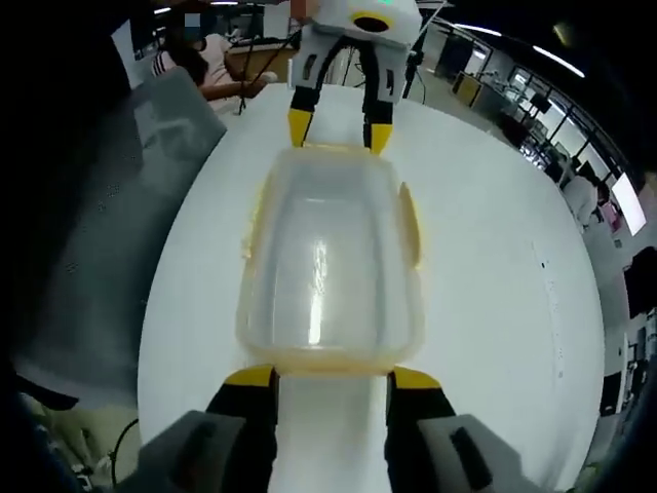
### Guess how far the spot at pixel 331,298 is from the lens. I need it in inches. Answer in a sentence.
Seen from the camera, the spot at pixel 331,298 lies at a depth of 7.6 in.

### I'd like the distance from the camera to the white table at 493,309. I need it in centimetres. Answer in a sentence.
Looking through the camera, the white table at 493,309 is about 20.7 cm away.

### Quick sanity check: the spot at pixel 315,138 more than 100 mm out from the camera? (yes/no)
Yes

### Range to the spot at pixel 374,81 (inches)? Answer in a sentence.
The spot at pixel 374,81 appears at a camera distance of 5.5 in.

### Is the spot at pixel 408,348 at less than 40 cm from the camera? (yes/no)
Yes

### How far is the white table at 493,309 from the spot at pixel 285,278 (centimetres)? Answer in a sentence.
Taking depth into account, the white table at 493,309 and the spot at pixel 285,278 are 24.5 cm apart.

